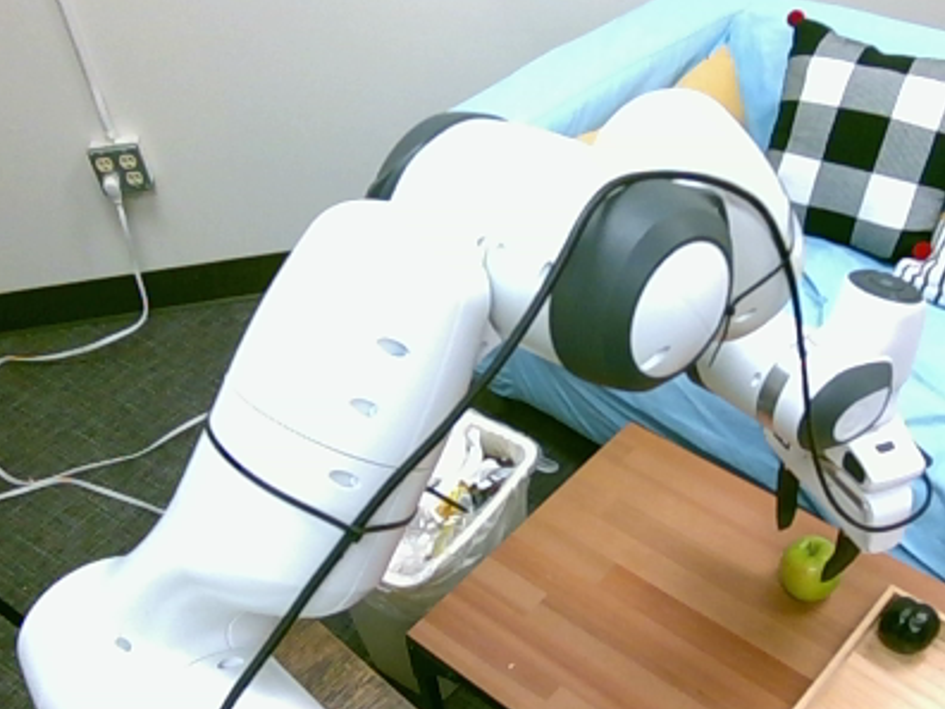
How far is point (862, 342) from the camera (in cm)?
81.1
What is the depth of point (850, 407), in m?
0.80
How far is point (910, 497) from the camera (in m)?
0.91
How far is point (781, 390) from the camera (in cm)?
81.3
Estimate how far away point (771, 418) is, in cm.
83.3
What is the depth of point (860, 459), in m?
0.89
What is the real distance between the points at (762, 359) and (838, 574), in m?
0.32
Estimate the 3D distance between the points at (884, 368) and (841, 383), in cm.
5.5
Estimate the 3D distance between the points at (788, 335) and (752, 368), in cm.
4.2
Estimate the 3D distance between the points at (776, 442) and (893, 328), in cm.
24.7
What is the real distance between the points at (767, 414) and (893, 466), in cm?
14.8
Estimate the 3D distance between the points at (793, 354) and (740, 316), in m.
0.21
